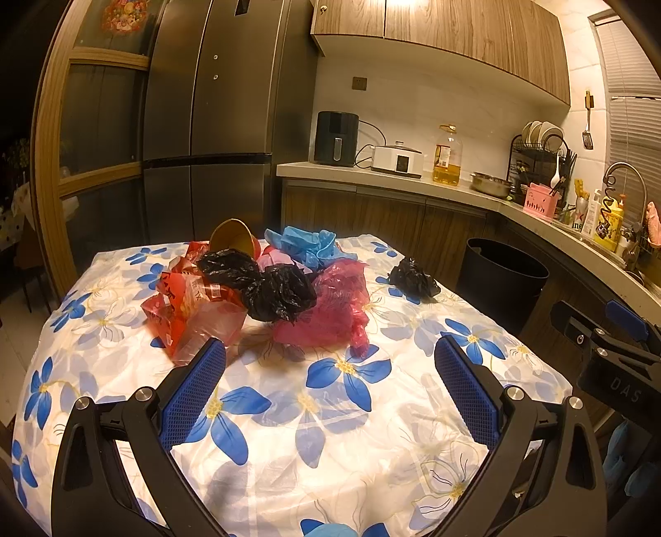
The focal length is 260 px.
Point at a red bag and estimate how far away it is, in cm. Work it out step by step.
Location: (338, 319)
Endpoints: (319, 346), (331, 265)
Size in pixels = √((331 - 319)² + (346 - 265)²) = 82 px
True size ≈ 9.4 cm
Distance = focal length × true size / size in pixels = 260 × 9.4 / 82 = 29.8 cm
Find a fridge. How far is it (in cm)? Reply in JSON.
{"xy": [232, 70], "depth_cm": 72.2}
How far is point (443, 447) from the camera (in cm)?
18.3
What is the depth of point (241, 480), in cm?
13.6
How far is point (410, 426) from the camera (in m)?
0.208
